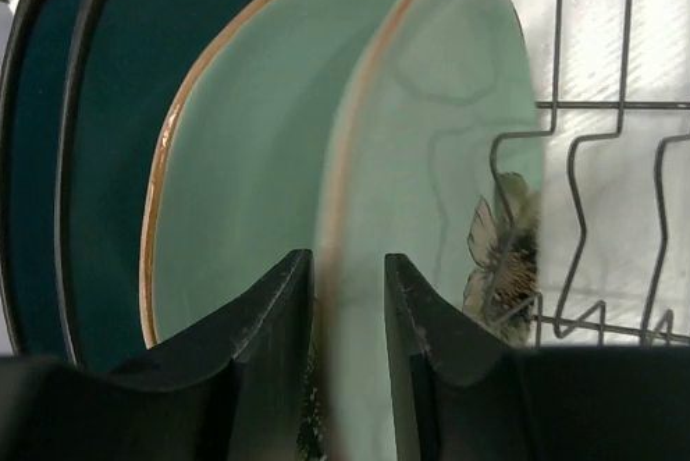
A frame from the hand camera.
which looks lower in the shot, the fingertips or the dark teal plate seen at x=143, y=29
The fingertips
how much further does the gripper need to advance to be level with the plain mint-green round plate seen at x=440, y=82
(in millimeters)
62
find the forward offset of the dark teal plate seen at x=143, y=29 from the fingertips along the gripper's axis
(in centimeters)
6.2
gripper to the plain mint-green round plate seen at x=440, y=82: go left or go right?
right
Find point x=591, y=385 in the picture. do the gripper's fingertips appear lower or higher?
Higher
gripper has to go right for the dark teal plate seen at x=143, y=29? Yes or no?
No
